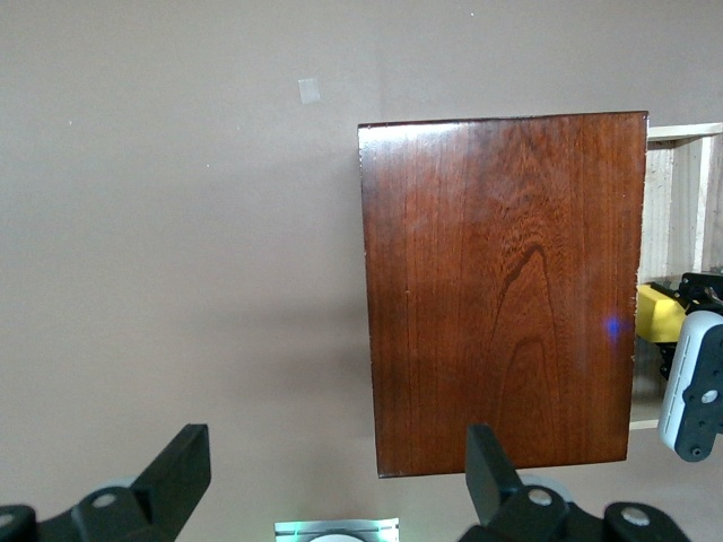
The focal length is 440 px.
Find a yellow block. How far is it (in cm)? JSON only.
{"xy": [661, 315], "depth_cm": 43.4}
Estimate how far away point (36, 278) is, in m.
0.61
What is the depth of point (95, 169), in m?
0.58
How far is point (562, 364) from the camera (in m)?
0.42
